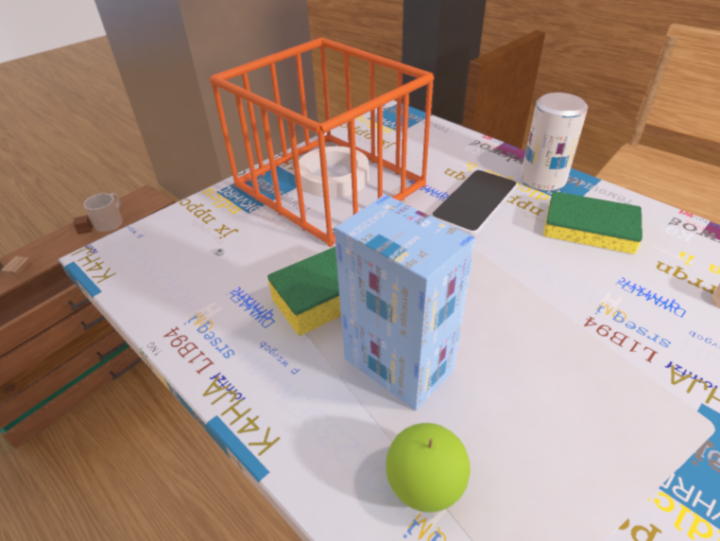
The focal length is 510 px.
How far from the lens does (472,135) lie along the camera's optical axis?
867 mm

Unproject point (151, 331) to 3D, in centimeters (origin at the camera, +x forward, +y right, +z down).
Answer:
(55.9, -22.9, 6.7)

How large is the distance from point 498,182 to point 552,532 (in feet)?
1.603

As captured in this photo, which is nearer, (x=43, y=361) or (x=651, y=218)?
(x=651, y=218)

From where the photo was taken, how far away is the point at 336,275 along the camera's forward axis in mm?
558

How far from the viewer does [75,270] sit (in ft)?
2.095

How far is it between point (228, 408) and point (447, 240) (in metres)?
0.264

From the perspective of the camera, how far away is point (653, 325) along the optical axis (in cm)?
54.3

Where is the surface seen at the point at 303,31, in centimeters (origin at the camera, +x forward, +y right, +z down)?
(190.2, -20.9, -88.9)

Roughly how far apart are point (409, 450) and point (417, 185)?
442 millimetres

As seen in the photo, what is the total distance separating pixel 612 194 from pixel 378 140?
14.13 inches

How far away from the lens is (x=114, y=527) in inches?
51.51

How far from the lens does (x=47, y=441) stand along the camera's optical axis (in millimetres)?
1497

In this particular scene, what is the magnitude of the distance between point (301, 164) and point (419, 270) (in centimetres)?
45.0

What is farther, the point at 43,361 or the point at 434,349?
the point at 43,361

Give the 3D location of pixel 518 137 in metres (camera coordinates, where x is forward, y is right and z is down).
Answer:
(2.198, 0.688, -0.576)

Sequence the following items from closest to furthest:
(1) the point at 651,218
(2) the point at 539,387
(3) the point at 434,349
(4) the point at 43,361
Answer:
1. (3) the point at 434,349
2. (2) the point at 539,387
3. (1) the point at 651,218
4. (4) the point at 43,361

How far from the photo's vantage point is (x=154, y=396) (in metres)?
1.600

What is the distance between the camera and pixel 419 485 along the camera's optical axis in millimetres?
371

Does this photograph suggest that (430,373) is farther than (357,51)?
No

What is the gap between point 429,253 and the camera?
0.380m

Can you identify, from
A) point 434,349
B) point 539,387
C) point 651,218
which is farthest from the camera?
point 651,218

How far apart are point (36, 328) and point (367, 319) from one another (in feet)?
4.119
